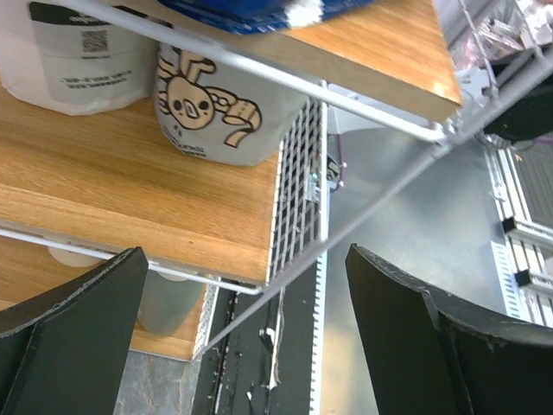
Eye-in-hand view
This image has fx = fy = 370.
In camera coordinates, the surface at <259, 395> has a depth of 438 millimetres.
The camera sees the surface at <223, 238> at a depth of 240 millimetres.
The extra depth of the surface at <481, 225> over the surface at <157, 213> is 512 millimetres.
